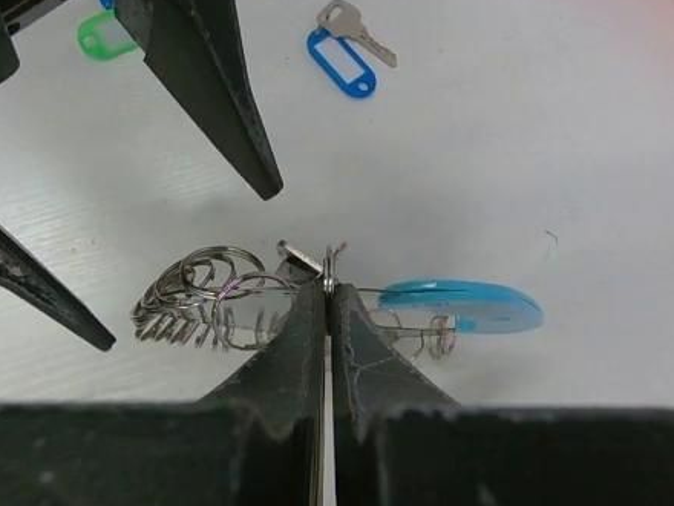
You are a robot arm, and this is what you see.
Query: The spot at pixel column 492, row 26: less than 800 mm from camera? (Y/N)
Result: Y.
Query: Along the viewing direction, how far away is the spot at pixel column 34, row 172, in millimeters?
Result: Approx. 300 mm.
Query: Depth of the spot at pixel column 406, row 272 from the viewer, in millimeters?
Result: Approx. 316 mm.
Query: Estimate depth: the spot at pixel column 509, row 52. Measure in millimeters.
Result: Approx. 350 mm.
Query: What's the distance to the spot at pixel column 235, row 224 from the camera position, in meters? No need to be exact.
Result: Approx. 0.31 m.
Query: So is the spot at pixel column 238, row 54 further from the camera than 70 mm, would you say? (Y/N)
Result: Y.
